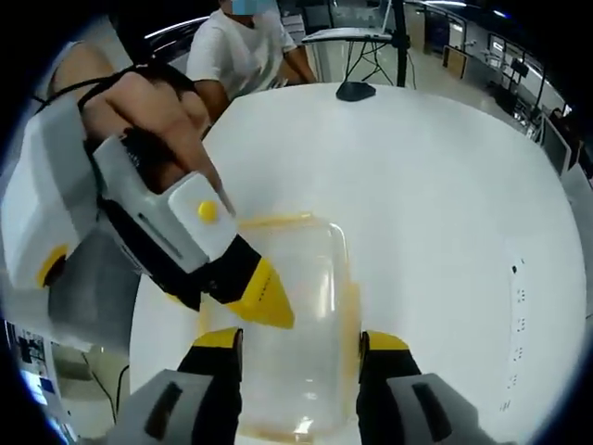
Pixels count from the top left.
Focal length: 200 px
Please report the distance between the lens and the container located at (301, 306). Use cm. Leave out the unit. 19.5
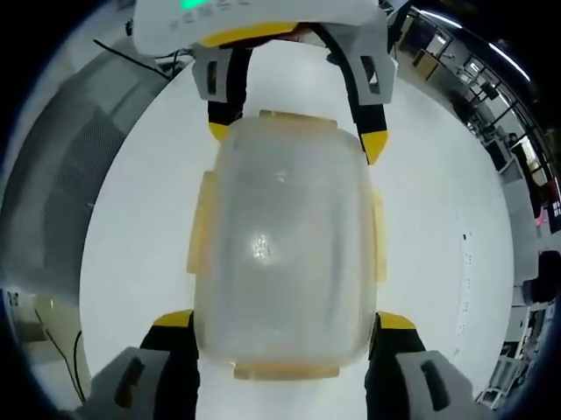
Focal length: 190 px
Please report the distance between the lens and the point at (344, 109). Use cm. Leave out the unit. 24.0
